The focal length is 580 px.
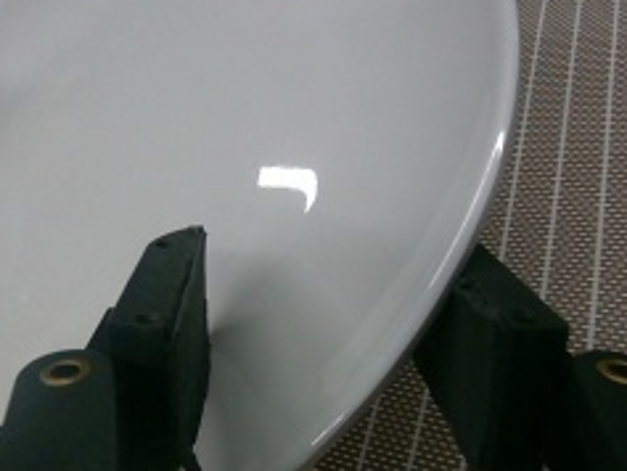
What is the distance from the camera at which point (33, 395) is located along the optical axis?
61mm

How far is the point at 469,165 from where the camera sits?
0.288 ft

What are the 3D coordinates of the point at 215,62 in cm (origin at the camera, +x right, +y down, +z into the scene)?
(-2.7, -4.7, 15.5)

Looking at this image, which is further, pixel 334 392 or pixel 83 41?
pixel 83 41

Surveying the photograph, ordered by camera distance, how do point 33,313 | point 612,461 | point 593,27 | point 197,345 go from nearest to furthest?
point 612,461 → point 197,345 → point 33,313 → point 593,27

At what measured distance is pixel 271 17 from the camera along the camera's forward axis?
0.146m

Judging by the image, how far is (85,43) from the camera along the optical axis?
181mm

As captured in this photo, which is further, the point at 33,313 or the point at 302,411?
the point at 33,313

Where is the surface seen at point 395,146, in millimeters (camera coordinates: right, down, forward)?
(14, -15, 100)

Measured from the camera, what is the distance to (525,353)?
0.230ft

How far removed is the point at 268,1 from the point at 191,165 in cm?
4.9

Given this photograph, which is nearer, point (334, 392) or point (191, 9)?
point (334, 392)

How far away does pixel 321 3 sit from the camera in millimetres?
134

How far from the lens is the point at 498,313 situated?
7.3cm

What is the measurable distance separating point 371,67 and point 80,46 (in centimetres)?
11.5

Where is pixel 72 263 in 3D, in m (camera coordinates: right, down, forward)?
(-0.061, 0.007, 0.141)

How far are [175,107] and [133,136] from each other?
0.59 inches

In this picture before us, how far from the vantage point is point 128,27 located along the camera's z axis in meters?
0.177

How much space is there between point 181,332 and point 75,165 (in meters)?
0.110

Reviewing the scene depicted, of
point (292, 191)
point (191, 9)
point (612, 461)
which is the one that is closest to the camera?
point (612, 461)

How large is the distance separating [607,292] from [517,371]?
0.364ft

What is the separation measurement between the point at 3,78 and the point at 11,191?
0.153ft

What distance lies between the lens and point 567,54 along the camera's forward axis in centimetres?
22.3
